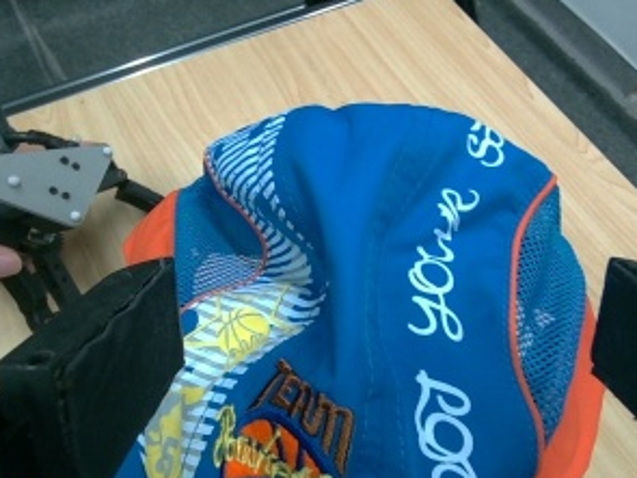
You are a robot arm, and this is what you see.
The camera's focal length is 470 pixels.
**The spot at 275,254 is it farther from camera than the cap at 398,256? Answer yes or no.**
Yes.

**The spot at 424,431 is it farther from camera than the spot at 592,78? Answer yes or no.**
No.

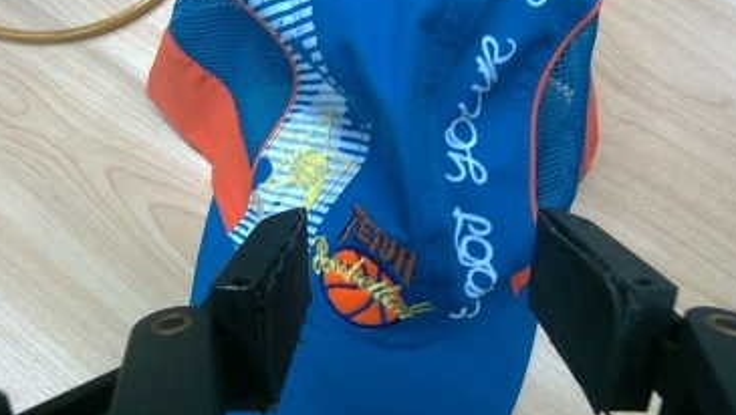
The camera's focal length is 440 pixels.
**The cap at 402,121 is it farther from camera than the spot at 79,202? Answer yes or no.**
No.

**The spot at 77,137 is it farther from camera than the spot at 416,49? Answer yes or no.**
Yes.

